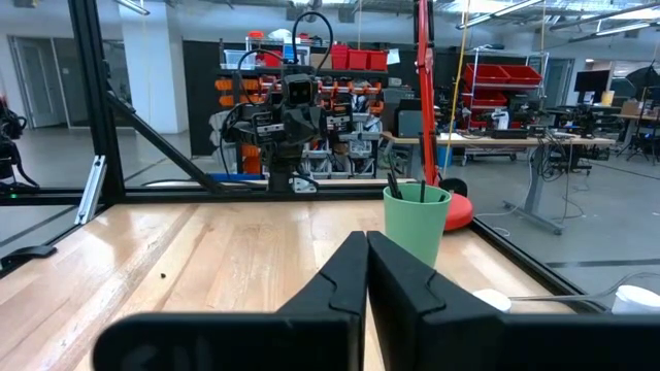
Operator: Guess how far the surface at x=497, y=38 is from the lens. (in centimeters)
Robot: 472.1 centimeters from the camera.
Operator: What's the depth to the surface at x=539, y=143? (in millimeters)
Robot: Roughly 2449 millimeters from the viewpoint.
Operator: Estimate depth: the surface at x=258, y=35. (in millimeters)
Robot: I'd estimate 3503 millimeters.
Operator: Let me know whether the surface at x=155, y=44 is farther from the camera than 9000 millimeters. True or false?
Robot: false
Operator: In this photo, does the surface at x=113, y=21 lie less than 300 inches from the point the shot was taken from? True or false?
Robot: true
